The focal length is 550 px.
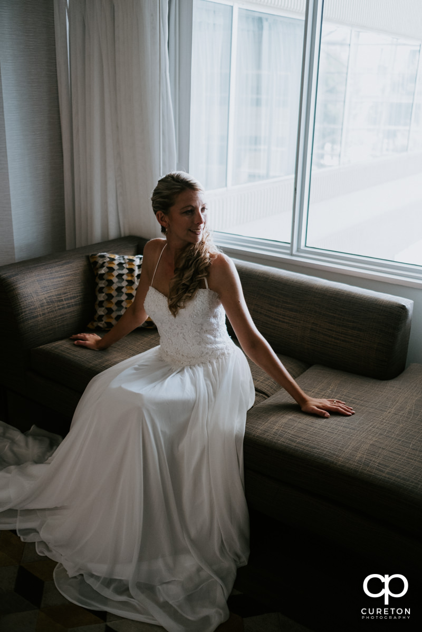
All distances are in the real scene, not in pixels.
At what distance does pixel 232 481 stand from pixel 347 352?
862 millimetres

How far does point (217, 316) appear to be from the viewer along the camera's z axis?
7.23 feet

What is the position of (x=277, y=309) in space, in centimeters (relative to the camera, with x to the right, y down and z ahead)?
(33, -3, 267)

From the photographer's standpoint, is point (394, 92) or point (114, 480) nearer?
point (114, 480)

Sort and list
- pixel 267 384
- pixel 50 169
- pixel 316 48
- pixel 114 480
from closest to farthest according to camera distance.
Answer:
pixel 114 480 < pixel 267 384 < pixel 316 48 < pixel 50 169

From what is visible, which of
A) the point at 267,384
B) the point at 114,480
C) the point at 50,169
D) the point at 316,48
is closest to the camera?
the point at 114,480

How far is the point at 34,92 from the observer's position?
3270 mm

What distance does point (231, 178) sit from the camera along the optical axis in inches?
133

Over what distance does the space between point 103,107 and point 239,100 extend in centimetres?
83

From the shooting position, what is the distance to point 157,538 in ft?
6.12

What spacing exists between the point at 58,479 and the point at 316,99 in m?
2.27

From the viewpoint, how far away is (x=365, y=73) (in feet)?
8.90

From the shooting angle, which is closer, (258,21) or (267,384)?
(267,384)

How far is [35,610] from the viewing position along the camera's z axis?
1.75 metres

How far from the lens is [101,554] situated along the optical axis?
187 cm

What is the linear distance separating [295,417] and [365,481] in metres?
0.39

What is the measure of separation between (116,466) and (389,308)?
4.38 ft

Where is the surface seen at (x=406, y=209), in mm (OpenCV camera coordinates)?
(984, -538, 2746)

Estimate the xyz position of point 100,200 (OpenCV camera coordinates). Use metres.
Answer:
(-0.70, -0.73, 3.44)

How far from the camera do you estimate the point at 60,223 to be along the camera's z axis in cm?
364

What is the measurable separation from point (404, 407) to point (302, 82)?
175 centimetres

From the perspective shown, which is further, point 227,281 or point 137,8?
point 137,8

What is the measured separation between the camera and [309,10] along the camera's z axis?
275 centimetres
